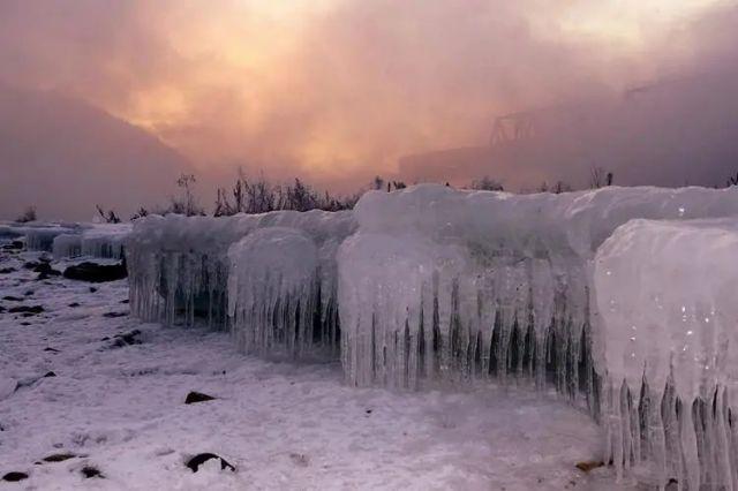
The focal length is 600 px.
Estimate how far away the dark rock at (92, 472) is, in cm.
347.3
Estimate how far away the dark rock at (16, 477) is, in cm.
341.9
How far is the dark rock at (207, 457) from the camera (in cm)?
358.4
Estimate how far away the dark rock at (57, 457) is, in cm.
373.2
